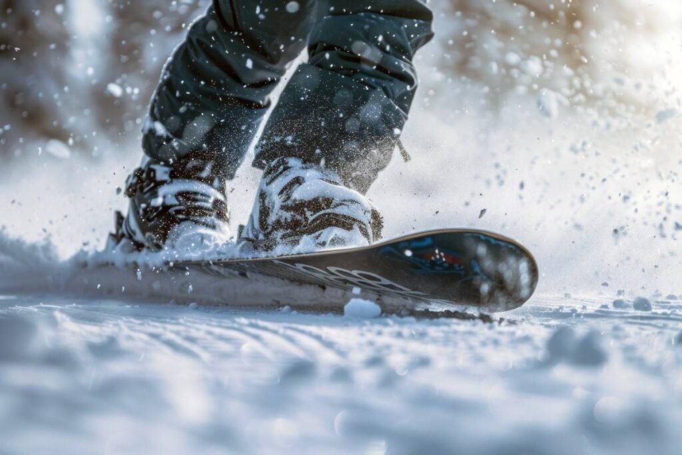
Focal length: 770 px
**How far is the snowboard base from me, looking through this camera? Tell me briefly.**
The snowboard base is at a depth of 4.3 ft.

**Compare the depth of the white snowboard boot located at (308, 210) and the surface at (68, 263). Which is farther? Use a full sentence.**
Depth comparison of the white snowboard boot located at (308, 210) and the surface at (68, 263): the farther is the surface at (68, 263).

**Find which of the surface at (180, 290) and the surface at (144, 215) lies farther from the camera. Use a full sentence.**
Of the surface at (180, 290) and the surface at (144, 215), the one with the larger depth is the surface at (144, 215).

**How much is the distance from the snowboard base located at (398, 273) to the white snowboard boot located at (308, 210)? Use a full sentence.**
From the snowboard base located at (398, 273) to the white snowboard boot located at (308, 210) it is 1.0 ft.

